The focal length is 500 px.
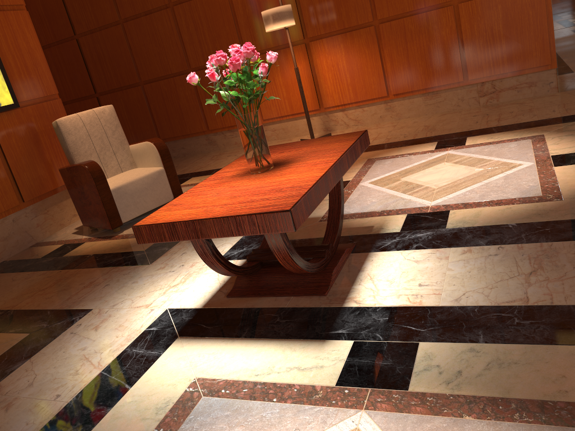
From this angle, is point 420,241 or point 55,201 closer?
point 420,241

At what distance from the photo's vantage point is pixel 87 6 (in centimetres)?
649

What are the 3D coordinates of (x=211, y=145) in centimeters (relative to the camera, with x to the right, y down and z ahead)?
(-100, -66, 660)

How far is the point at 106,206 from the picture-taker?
12.8ft

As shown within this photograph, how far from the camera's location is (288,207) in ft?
5.75

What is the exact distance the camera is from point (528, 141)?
3.61 m

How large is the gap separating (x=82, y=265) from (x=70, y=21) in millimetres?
4604

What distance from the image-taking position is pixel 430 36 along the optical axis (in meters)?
5.08

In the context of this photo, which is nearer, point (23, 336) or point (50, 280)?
point (23, 336)

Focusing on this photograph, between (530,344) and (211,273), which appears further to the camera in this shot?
(211,273)

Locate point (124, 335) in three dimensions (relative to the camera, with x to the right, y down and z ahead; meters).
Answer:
(-0.75, 0.65, 2.30)

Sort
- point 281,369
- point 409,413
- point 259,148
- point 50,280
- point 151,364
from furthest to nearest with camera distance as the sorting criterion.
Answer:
1. point 50,280
2. point 259,148
3. point 151,364
4. point 281,369
5. point 409,413

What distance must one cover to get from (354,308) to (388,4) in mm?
4010

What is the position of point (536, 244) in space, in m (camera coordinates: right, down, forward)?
(1.09, 0.21, 2.17)

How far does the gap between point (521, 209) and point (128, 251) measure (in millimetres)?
2497

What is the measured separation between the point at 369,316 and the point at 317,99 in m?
4.14

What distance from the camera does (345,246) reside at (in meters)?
2.61

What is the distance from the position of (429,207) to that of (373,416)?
164 centimetres

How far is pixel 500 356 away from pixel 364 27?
173 inches

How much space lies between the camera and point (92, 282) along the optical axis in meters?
3.07

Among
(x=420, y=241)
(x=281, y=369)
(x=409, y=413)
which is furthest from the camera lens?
(x=420, y=241)

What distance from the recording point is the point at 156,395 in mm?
1804

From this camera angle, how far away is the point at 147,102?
6.70 m
